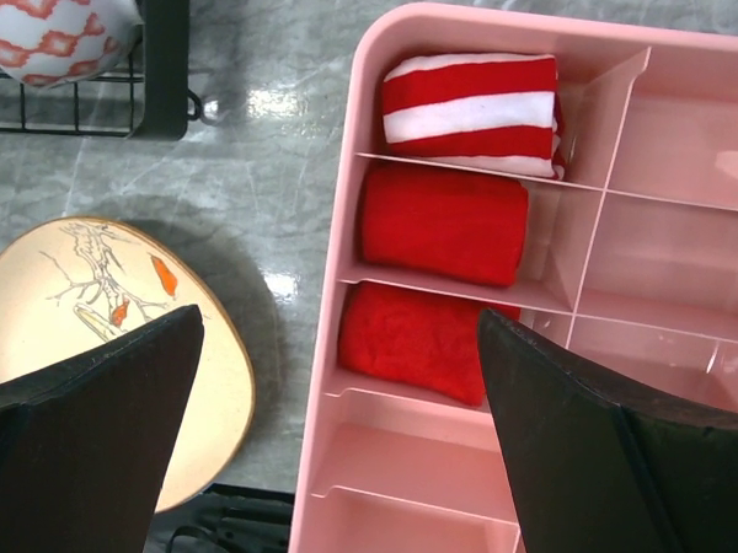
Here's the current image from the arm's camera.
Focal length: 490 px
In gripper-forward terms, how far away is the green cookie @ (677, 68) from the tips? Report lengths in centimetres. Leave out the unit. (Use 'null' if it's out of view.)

null

